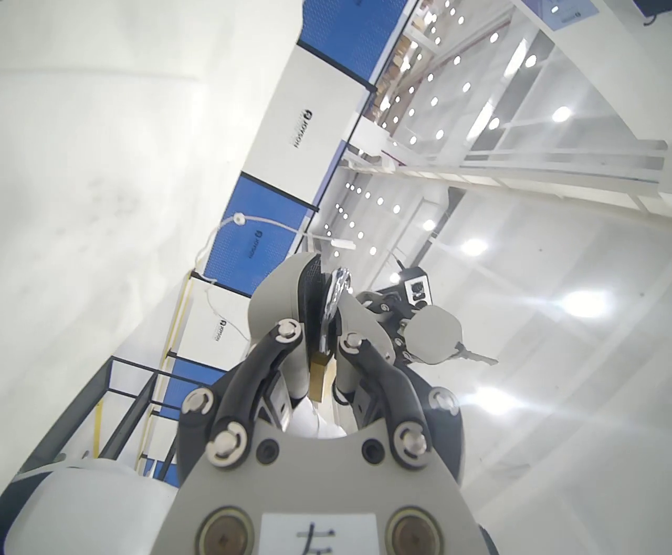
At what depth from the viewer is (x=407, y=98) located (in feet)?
21.12

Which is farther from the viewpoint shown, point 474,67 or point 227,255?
point 474,67

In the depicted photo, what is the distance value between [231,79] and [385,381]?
0.39 m

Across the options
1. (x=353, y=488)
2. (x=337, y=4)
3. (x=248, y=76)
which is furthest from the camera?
(x=337, y=4)

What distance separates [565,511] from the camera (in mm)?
2216

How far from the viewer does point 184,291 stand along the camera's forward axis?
3493mm

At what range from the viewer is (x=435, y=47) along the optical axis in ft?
18.32

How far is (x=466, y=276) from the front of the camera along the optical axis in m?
4.31

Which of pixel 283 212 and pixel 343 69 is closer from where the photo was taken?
pixel 343 69

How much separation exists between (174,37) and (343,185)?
7.90 m

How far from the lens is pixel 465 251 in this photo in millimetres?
4483

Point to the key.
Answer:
[475,359]

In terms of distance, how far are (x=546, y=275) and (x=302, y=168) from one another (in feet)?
11.19

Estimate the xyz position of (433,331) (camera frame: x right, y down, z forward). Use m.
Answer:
(0.094, 0.047, 0.220)

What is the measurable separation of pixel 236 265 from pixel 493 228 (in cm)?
408.9

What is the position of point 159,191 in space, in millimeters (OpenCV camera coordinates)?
(-183, -94, 268)

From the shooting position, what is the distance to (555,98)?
3437 mm

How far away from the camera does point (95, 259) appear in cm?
20.9
